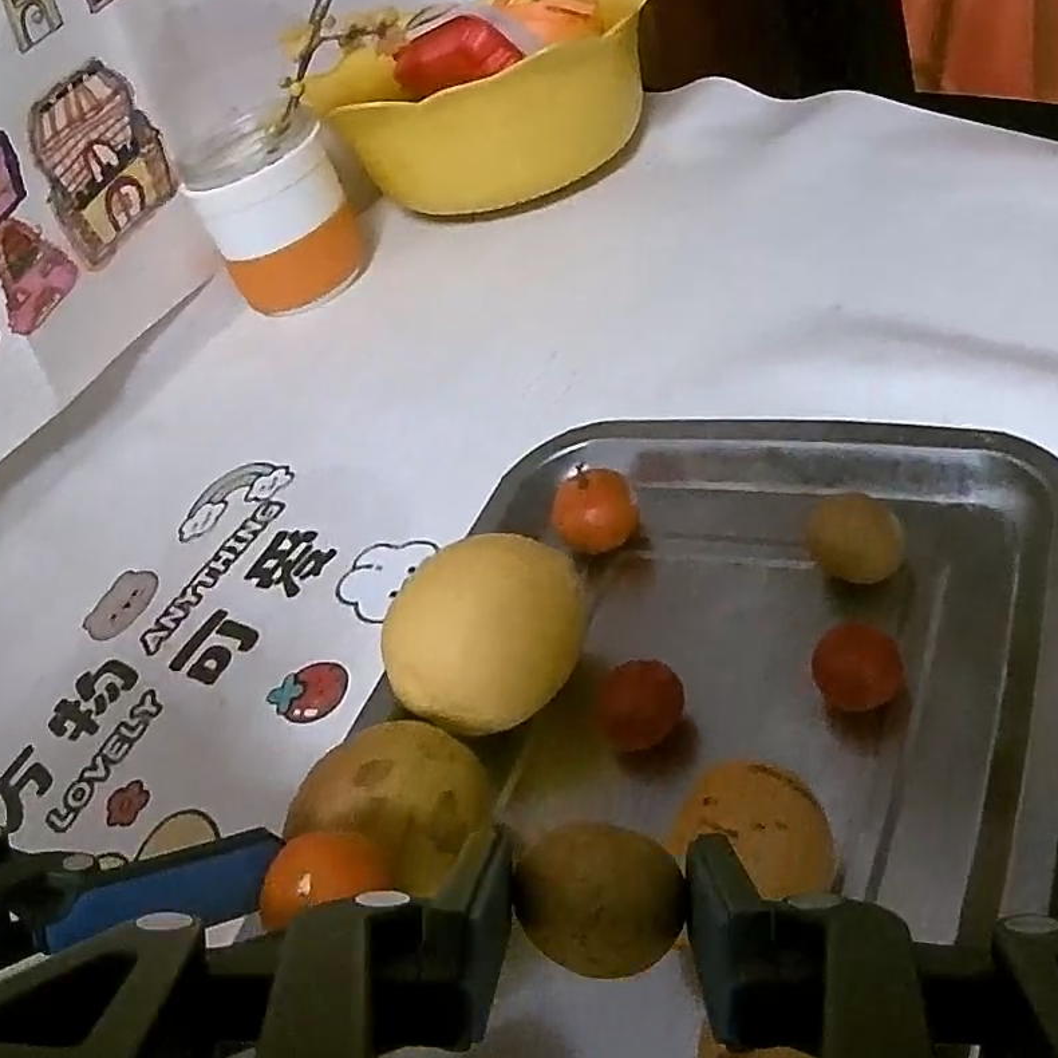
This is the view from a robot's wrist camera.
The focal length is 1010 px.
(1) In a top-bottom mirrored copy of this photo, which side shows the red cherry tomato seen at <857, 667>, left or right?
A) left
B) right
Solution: B
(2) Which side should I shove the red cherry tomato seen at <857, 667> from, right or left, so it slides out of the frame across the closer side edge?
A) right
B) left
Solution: B
